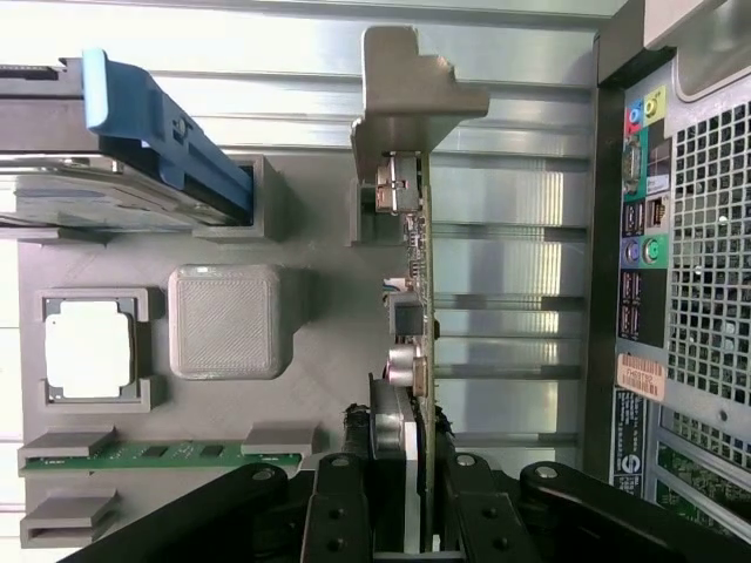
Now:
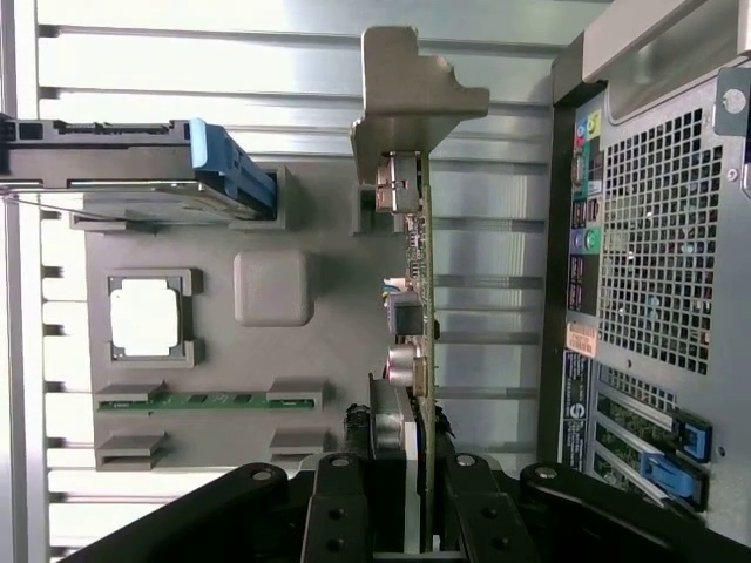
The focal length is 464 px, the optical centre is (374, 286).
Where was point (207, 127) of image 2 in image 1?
[109, 63]
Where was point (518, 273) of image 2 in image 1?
[553, 292]
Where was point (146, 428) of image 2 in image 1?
[92, 486]
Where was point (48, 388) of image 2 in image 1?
out of view
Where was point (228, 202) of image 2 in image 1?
[174, 196]
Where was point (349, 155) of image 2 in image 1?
[347, 148]
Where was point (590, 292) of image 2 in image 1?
[654, 317]
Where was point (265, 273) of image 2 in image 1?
[216, 300]
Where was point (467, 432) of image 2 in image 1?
hidden
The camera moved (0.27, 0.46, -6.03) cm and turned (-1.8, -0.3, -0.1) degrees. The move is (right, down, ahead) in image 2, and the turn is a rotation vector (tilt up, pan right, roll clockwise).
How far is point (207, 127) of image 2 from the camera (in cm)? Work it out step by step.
Match in image 1: (109, 63)
Lens distortion: small
Without the rotation = (109, 63) rotated by (1.8, 0.3, 0.1) degrees = (108, 45)
Disparity in x = 108 − 207 = -99 px
Pixels from centre = 108 − 374 = -266 px
Depth = (focal length × move right − pixels from centre × move ahead) / disparity = (464 × 0.27 − (-266) × (-6.03)) / (-99) = (125.28 − 1603.98) / (-99) = -1478.7 / (-99) = 14.9 cm
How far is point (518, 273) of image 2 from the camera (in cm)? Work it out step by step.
Match in image 1: (553, 292)
Lens distortion: small
Without the rotation = (553, 292) rotated by (1.8, 0.3, 0.1) degrees = (556, 278)
Disparity in x = 556 − 518 = 38 px
Pixels from centre = 556 − 374 = 182 px
Depth = (focal length × move right − pixels from centre × move ahead) / disparity = (464 × 0.27 − 182 × (-6.03)) / 38 = (125.28 − (-1097.46)) / 38 = 1222.74 / 38 = 32.2 cm
